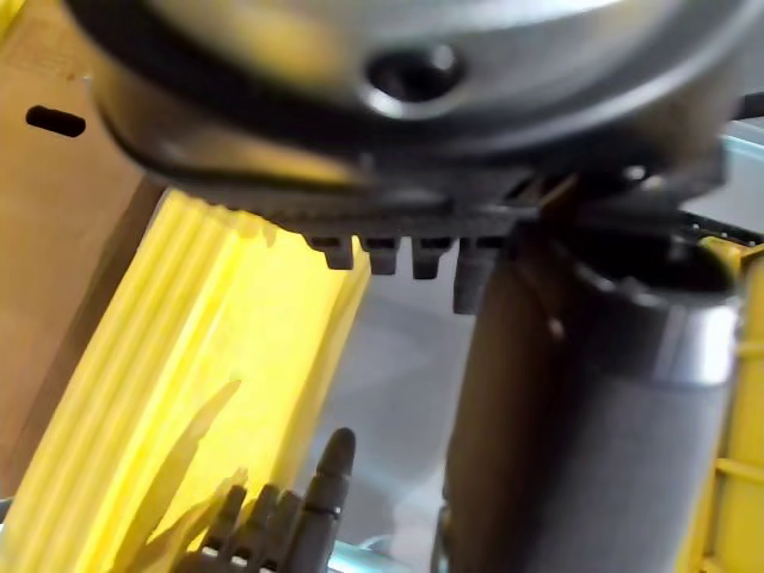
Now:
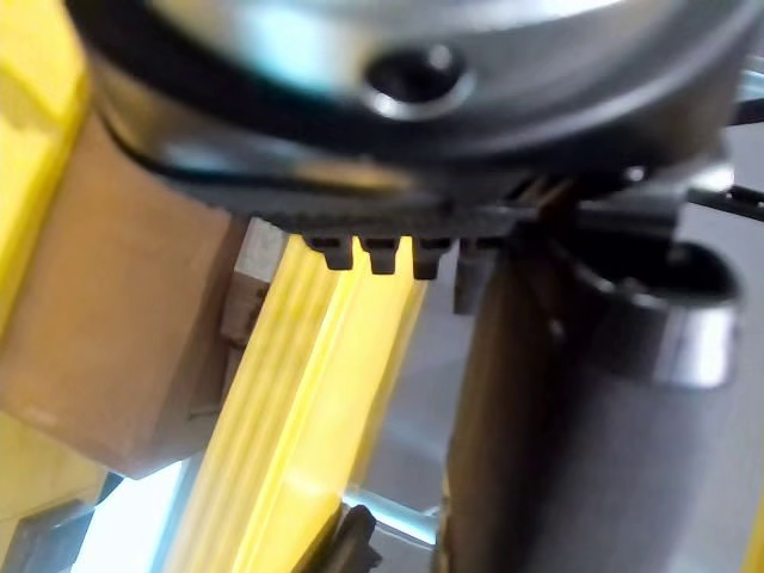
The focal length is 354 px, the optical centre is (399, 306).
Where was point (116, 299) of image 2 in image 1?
out of view
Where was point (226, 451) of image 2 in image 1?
[72, 422]
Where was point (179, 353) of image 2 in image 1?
[59, 351]
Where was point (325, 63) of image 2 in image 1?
moved
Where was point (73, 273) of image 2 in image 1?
out of view
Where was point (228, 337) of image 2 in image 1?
hidden
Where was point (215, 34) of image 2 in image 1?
moved
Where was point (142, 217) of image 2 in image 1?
[25, 192]
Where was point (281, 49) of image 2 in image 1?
moved
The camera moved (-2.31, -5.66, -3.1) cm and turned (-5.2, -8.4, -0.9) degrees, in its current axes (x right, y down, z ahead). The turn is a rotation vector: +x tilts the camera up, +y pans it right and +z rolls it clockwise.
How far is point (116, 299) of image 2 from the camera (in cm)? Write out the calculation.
In image 1: out of view, so can't triangulate
Estimated depth ≈ 48.1 cm
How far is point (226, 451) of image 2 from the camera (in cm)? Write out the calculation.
In image 1: (72, 422)
Lens distortion: small
With the camera's turn undone = (72, 422) rotated by (5.2, 8.4, 0.9) degrees = (162, 373)
Disparity in y = 373 - 451 = -78 px
Pixels from centre = 373 - 306 = 67 px
Depth = (focal length * move down - pixels from centre * move ahead) / disparity = (354 * (-5.66) - 67 * (-3.1)) / (-78) = (-2003.64 - (-207.7)) / (-78) = -1795.94 / (-78) = 23.0 cm
